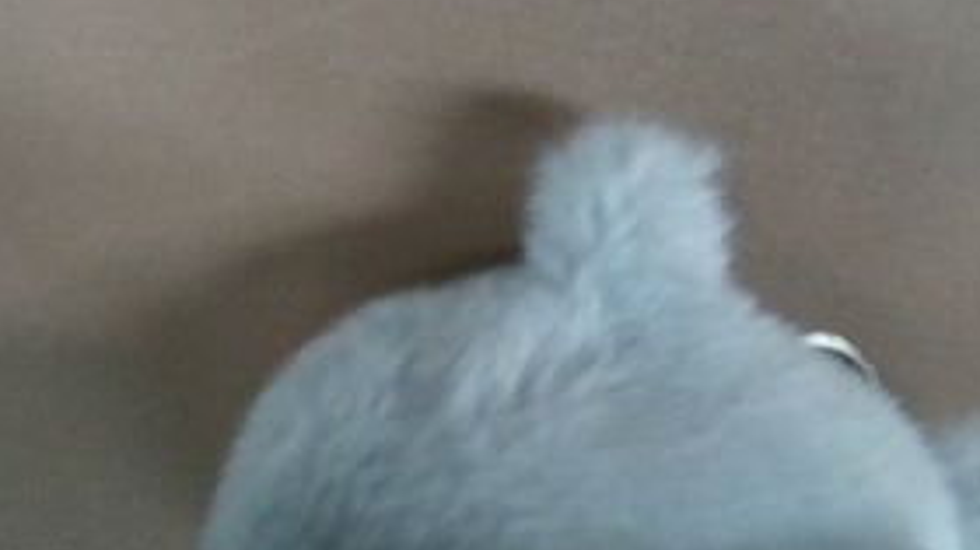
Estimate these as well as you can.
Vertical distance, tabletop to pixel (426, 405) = 28 mm
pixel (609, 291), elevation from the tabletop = 19 mm
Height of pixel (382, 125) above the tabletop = 0 mm
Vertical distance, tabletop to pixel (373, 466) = 32 mm
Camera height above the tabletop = 156 mm
